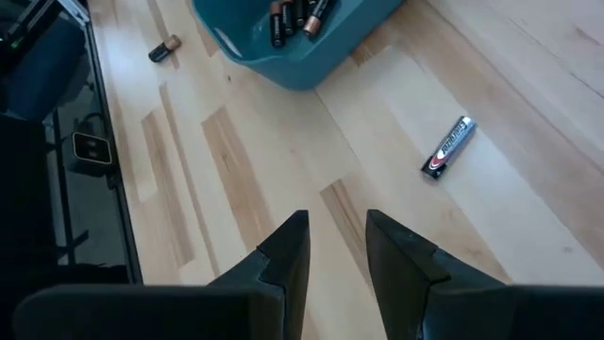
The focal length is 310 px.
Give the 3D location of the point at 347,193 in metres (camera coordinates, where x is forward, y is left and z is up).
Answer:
(0.256, -0.035, -0.016)

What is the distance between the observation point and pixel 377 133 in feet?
0.84

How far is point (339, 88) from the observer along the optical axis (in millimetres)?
282

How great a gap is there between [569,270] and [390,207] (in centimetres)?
11.2

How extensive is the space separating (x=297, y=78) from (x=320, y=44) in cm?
3.6

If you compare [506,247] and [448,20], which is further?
[448,20]

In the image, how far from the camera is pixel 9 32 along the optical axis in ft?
2.12

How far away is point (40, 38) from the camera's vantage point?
2.108 ft

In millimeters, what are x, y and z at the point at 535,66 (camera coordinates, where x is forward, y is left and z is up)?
(213, -161, 75)

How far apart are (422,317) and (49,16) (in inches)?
33.23

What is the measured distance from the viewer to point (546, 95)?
20.6 cm

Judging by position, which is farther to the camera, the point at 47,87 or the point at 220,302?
the point at 47,87

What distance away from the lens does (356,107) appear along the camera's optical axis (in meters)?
0.27

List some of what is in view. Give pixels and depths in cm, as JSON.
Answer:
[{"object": "silver-and-black battery", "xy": [446, 148], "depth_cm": 21.6}]

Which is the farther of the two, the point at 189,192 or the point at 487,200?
the point at 189,192

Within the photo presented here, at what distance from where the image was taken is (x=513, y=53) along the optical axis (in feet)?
0.73

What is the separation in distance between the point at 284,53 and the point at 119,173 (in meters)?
0.27

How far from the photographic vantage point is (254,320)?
41 mm
